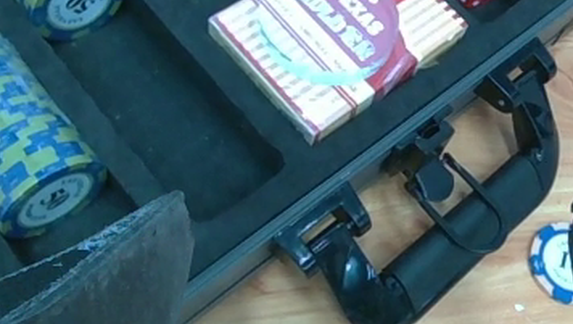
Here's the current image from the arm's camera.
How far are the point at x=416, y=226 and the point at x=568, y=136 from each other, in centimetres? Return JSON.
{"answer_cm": 10.2}

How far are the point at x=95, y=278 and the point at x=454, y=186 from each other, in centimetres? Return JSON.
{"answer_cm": 23.9}

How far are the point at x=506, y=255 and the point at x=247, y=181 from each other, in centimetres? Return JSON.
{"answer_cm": 12.6}

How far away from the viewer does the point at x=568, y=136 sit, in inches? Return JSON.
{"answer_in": 13.6}

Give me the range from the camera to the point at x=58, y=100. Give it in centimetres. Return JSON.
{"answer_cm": 26.7}

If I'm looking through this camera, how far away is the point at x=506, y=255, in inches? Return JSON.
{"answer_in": 12.4}

